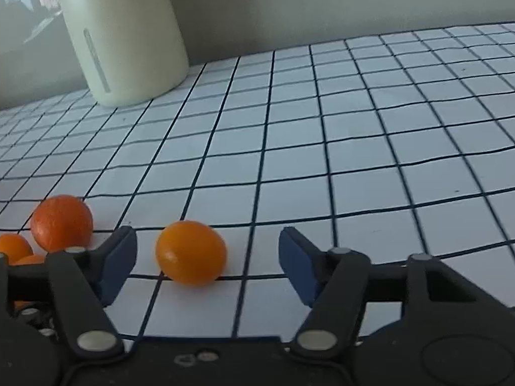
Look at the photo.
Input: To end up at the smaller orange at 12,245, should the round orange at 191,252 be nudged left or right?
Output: left
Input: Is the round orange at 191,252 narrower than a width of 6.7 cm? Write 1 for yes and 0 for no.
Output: 1
